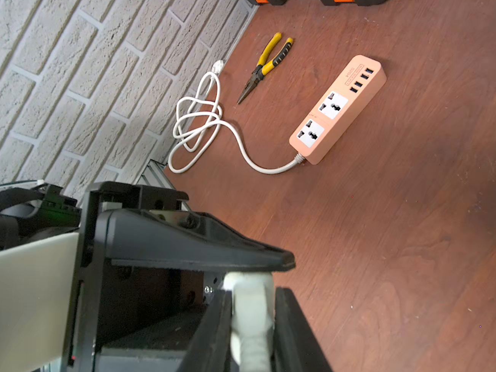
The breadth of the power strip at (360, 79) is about 2 inches.
